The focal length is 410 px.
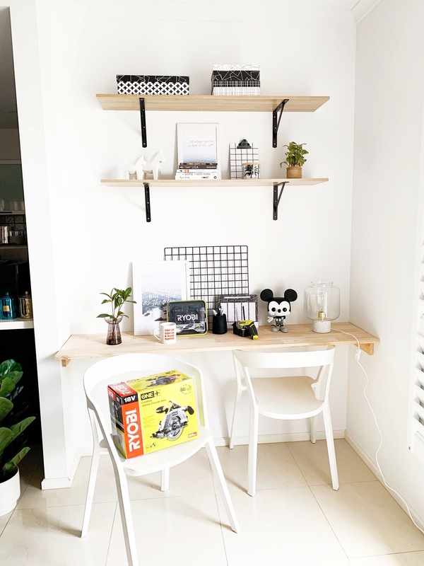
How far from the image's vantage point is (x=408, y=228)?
1926 millimetres

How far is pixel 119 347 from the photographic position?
216cm

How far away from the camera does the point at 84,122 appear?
2303mm

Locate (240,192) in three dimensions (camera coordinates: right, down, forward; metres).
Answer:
(0.17, -0.54, 2.45)

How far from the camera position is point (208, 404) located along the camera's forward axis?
256 cm

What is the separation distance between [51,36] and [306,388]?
7.65 ft

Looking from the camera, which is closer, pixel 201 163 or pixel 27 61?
pixel 27 61

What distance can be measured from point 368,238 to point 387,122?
612 millimetres

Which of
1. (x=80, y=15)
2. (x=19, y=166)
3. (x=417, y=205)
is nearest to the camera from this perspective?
(x=417, y=205)

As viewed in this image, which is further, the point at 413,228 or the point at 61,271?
the point at 61,271

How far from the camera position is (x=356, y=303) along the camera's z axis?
8.16ft

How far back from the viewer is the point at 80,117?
2.30m

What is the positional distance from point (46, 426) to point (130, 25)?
221 centimetres

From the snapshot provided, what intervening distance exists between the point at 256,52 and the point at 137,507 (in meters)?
2.51

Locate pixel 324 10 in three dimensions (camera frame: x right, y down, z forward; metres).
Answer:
(0.63, -1.52, 2.31)

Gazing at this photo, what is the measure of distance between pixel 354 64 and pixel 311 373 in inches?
73.6

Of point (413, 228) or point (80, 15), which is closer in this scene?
point (413, 228)

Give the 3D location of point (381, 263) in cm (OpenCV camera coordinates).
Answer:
(90, -10, 218)

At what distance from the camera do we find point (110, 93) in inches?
89.7

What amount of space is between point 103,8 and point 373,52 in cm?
147

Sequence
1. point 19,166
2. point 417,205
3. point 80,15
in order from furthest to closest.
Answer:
point 19,166
point 80,15
point 417,205

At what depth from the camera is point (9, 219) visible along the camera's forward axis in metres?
3.54

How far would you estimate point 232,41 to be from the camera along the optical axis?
7.65 ft
